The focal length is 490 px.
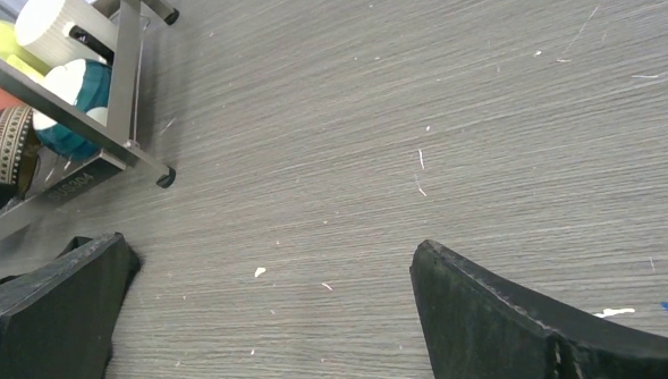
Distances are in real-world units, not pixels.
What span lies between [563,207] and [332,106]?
20.1 centimetres

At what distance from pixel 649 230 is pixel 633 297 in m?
0.037

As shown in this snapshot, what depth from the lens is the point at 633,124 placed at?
303mm

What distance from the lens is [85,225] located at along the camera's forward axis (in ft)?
1.790

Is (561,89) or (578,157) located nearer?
(578,157)

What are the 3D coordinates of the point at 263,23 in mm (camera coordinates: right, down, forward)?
(-77, -181, 528)

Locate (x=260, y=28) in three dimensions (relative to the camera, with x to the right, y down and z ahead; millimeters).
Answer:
(-81, -174, 527)

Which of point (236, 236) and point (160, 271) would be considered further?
point (160, 271)

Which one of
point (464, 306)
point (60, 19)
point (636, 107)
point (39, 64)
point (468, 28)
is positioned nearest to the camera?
point (464, 306)

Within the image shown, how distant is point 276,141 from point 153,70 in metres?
0.267

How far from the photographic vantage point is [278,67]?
0.486 metres

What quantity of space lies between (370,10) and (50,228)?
46.4 centimetres

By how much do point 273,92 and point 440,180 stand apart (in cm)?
20.2

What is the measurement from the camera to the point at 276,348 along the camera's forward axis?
35.5 centimetres

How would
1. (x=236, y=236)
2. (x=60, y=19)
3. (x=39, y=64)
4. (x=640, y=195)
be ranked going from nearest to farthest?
(x=640, y=195), (x=236, y=236), (x=60, y=19), (x=39, y=64)

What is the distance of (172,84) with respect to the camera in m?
0.572

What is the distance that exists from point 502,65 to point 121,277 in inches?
12.12

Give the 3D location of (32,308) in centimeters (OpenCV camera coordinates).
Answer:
(-5.7, 2.3, 8.6)

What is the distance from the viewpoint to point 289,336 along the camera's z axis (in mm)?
354

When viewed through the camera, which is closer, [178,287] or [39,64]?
[178,287]

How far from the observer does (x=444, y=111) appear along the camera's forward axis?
36.9 centimetres

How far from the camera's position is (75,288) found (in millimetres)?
106

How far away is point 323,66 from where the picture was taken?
45.4 centimetres
